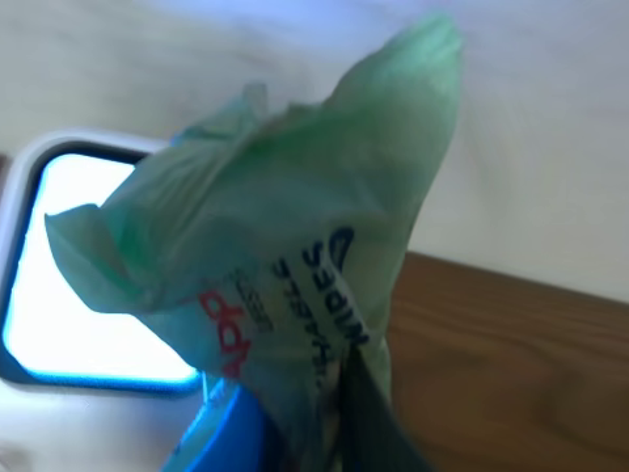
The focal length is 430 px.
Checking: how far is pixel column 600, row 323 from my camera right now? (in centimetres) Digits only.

32.1

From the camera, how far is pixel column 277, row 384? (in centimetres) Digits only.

7.8

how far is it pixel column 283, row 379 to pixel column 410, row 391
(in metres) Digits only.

0.183

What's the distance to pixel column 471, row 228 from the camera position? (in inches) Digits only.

10.6

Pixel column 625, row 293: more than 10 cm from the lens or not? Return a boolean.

true

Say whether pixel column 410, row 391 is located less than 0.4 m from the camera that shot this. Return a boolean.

true

